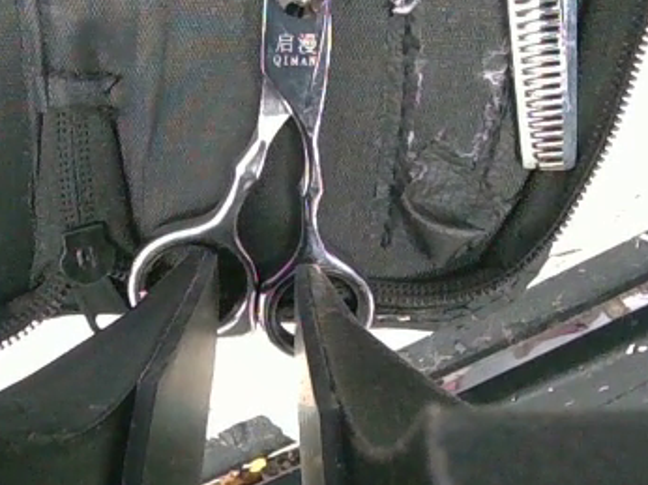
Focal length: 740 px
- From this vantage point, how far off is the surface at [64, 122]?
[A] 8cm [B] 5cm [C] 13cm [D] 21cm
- [C]
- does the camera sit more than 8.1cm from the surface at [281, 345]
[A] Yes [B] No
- [A]
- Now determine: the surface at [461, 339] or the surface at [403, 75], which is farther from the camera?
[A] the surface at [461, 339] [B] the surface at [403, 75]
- [A]
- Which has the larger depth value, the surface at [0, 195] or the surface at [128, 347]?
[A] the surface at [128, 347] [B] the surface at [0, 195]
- [B]
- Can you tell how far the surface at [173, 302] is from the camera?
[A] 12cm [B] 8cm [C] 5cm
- [A]
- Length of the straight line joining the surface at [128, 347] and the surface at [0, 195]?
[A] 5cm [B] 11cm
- [A]
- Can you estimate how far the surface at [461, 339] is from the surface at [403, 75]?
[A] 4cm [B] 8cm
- [B]
